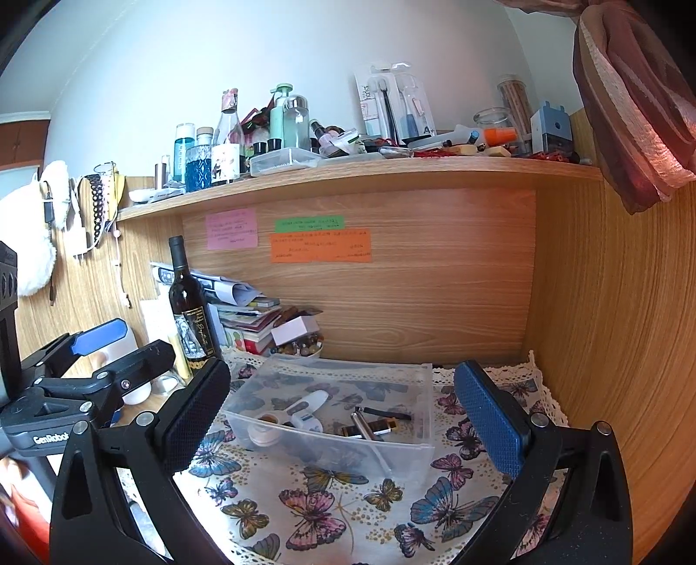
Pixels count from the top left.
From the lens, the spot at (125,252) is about 16 inches away.
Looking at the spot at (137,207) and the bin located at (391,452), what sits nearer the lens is the bin located at (391,452).
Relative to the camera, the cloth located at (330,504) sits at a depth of 9 inches.
